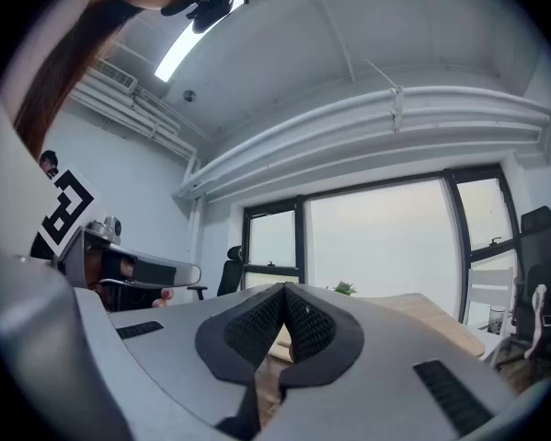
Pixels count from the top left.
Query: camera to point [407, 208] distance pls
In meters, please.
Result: 1.046 meters
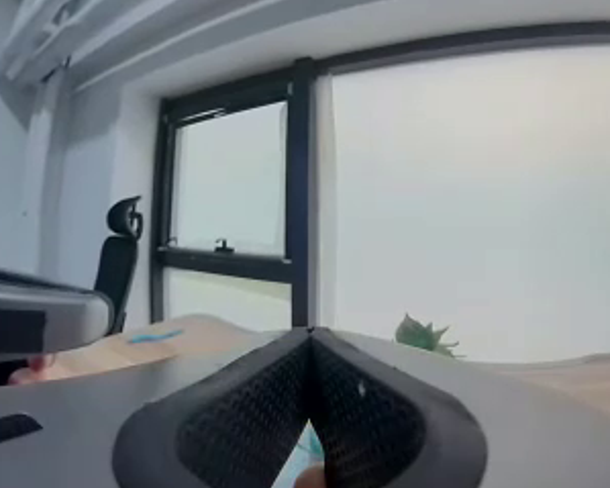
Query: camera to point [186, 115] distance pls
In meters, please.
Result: 1.542 meters
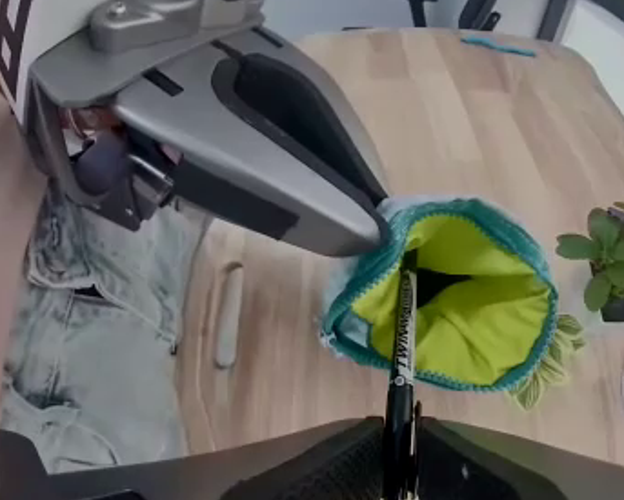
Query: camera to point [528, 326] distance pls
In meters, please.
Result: 0.097 meters
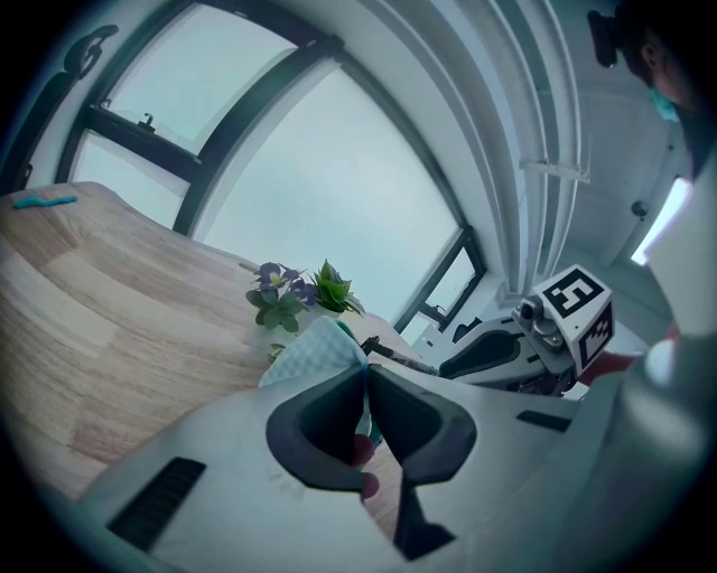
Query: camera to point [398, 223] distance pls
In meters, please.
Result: 1.117 meters
